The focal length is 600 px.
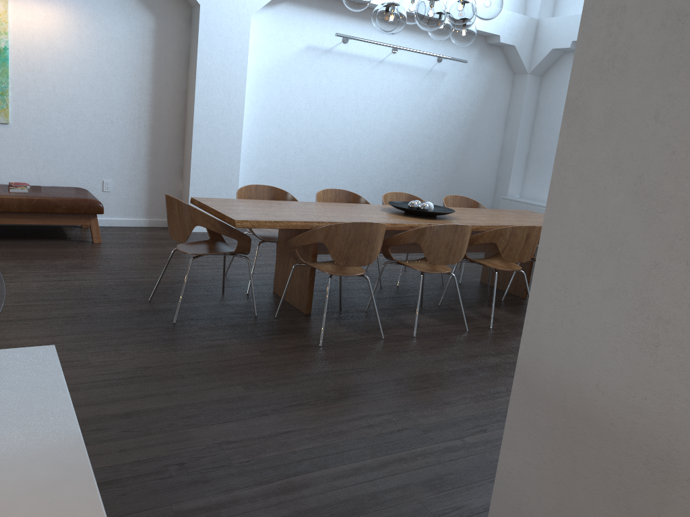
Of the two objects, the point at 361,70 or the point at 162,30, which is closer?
the point at 162,30

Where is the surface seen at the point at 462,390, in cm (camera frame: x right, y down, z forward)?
(69, 77, 349)

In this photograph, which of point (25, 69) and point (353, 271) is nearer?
point (353, 271)

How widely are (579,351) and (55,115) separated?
246 inches

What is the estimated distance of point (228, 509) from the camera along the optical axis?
2199 mm

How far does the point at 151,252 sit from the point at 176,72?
2.31 meters

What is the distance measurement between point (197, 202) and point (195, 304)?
769 mm

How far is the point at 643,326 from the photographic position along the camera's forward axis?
150 centimetres

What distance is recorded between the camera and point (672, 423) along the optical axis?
4.73ft

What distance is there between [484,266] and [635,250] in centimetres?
476

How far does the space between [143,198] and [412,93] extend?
4.05 m

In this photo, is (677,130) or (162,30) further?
(162,30)

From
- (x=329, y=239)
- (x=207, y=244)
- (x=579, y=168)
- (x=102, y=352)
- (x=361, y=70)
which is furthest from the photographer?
(x=361, y=70)

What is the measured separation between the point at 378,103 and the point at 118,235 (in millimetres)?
3980

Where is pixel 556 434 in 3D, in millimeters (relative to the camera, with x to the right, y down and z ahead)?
(613, 512, 1735)

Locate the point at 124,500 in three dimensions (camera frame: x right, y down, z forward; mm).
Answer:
(-805, 884, 2180)

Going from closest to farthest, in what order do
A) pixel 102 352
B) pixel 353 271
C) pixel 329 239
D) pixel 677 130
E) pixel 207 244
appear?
pixel 677 130 → pixel 102 352 → pixel 329 239 → pixel 353 271 → pixel 207 244

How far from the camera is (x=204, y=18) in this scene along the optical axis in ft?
21.7

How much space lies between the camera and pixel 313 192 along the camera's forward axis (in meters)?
8.17

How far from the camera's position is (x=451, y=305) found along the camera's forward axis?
5.26 meters

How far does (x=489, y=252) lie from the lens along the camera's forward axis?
19.0 ft

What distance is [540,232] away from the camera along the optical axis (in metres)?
4.81

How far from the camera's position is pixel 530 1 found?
9206mm
